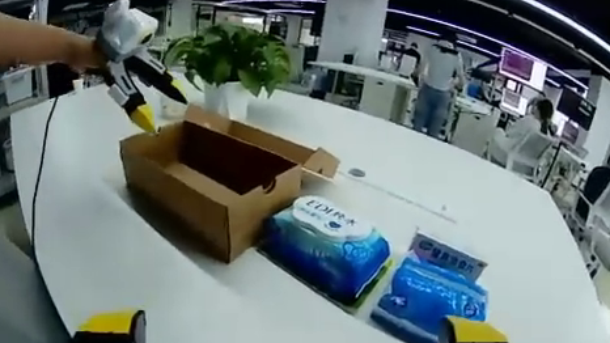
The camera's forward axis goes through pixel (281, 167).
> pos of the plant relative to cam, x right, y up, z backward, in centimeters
-18.5, 37.8, -68.9
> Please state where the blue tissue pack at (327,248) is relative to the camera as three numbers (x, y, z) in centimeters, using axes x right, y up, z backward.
4.1, -6.8, -30.8
